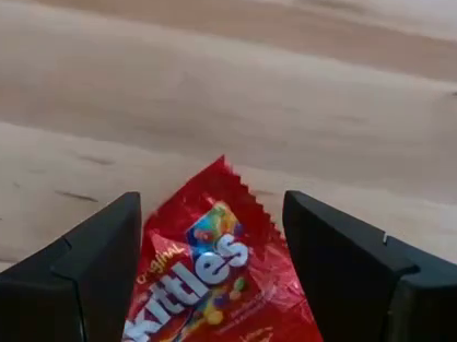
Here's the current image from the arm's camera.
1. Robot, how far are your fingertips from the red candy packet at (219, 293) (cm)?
From the end effector fingertips to the red candy packet at (219, 293) it is 2.7 cm.
